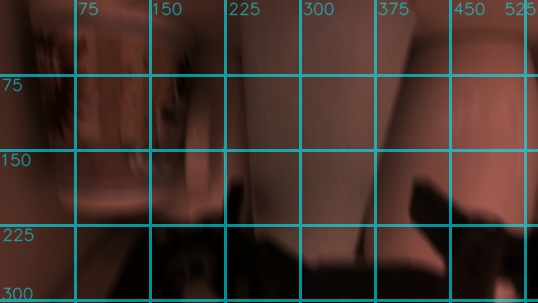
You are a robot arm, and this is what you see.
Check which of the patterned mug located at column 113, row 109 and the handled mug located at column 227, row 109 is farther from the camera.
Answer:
The handled mug.
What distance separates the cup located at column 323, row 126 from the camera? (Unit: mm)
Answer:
Roughly 137 mm.
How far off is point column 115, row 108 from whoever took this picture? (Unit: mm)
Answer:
Roughly 165 mm.
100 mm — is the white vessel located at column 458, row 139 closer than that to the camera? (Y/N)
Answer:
N.
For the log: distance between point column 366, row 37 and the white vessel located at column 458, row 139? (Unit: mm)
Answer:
Roughly 92 mm.
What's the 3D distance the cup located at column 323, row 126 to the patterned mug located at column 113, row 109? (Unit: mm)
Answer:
Roughly 112 mm.
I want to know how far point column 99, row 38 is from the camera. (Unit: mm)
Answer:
Roughly 155 mm.
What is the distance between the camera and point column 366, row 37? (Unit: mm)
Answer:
Roughly 125 mm.
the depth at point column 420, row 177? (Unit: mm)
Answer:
Roughly 185 mm.
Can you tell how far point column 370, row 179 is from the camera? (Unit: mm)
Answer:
Roughly 156 mm.
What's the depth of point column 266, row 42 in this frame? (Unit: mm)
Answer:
Roughly 134 mm.
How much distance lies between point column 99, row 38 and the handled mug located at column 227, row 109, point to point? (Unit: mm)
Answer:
Roughly 115 mm.
